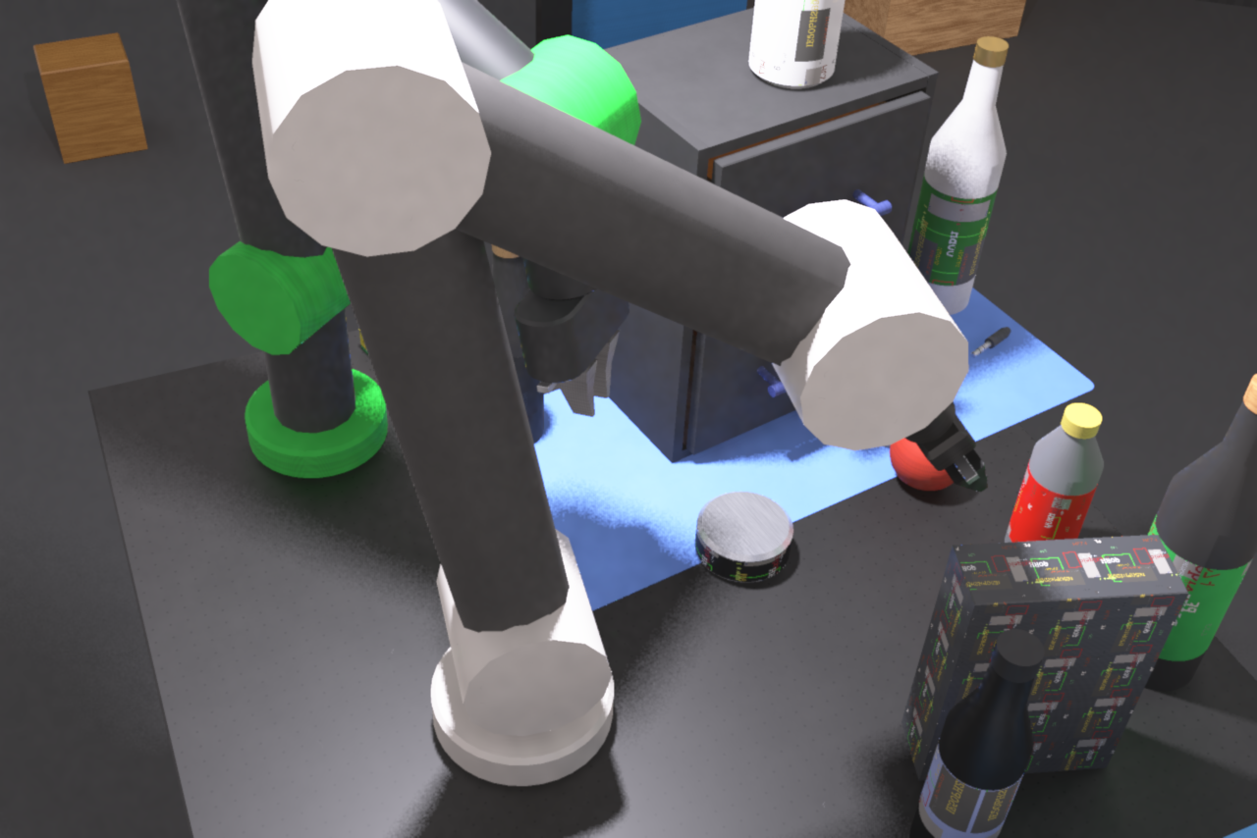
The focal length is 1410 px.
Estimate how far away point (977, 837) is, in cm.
99.0
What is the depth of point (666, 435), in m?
1.33
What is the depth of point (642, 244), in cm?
77.2
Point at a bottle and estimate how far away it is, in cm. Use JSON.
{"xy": [982, 748], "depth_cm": 93.1}
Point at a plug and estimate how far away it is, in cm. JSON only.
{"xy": [992, 340], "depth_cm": 147.8}
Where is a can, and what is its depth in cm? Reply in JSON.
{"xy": [743, 537], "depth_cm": 122.3}
